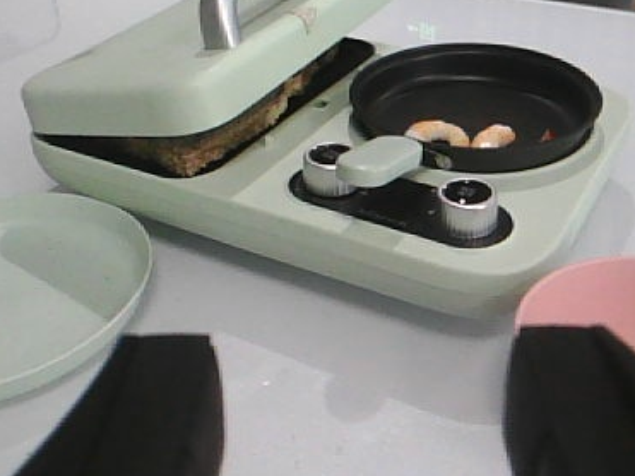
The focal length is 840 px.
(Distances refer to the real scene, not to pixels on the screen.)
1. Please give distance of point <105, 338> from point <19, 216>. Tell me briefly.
They're about 15.3 centimeters apart.
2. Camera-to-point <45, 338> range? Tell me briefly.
47.4 centimeters, roughly.
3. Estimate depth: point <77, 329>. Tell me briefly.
That's 47.8 centimeters.
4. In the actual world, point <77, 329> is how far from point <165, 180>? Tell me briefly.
Around 9.7 centimeters.
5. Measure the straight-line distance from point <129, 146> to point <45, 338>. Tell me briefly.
The distance is about 12.4 centimeters.
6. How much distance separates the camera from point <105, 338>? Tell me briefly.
Roughly 45.4 centimeters from the viewpoint.
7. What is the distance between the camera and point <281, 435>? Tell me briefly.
41.7 centimeters from the camera.
